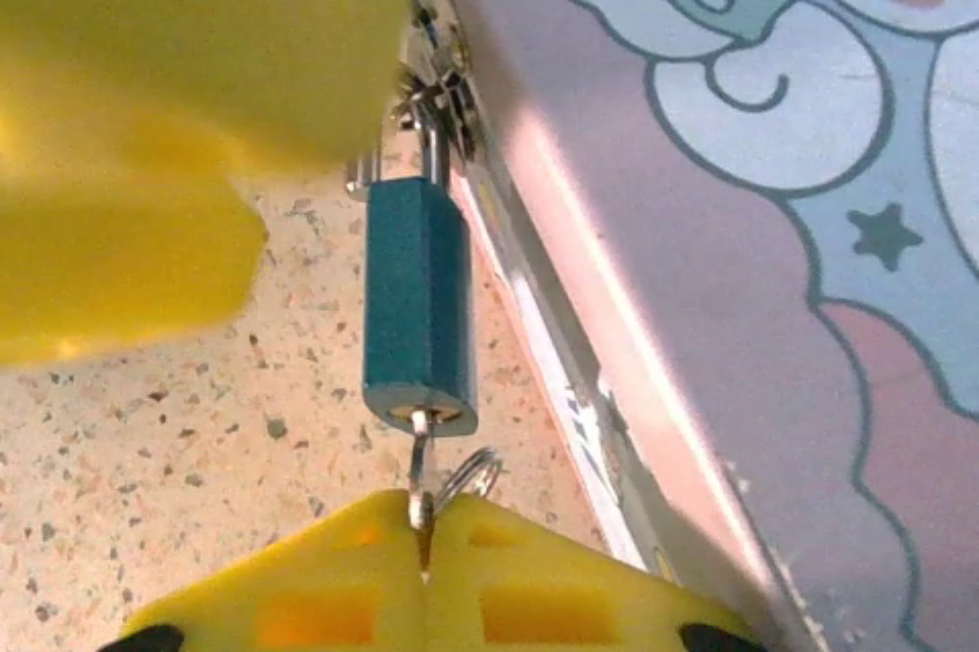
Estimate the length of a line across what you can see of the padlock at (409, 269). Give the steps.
Actual size ≈ 1.2 cm
Edges: (366, 269), (471, 269)
Apparent size = 471 − 366 = 105 px
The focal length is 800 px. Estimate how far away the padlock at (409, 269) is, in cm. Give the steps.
Depth = focal length × actual size / apparent size = 800 × 1.2 / 105 = 9.1 cm
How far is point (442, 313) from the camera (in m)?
0.086
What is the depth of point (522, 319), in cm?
12.9
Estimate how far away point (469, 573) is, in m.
0.072
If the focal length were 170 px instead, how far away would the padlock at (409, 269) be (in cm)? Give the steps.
Depth = focal length × actual size / apparent size = 170 × 1.2 / 105 = 1.9 cm
